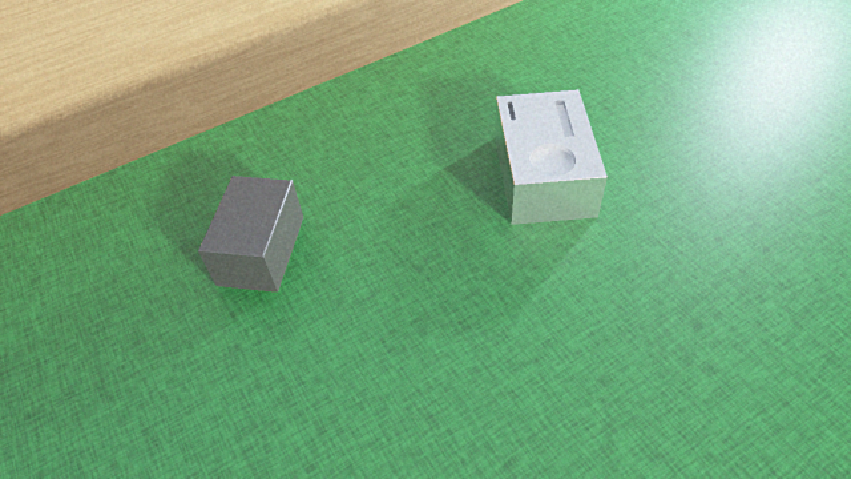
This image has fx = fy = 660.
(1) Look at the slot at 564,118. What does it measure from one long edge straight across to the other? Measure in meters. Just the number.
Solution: 0.008
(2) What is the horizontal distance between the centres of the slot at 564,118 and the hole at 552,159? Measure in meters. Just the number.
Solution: 0.047
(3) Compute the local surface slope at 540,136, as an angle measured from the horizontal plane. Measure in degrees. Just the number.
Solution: 0
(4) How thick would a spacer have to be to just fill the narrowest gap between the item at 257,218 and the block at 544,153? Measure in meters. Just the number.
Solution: 0.162
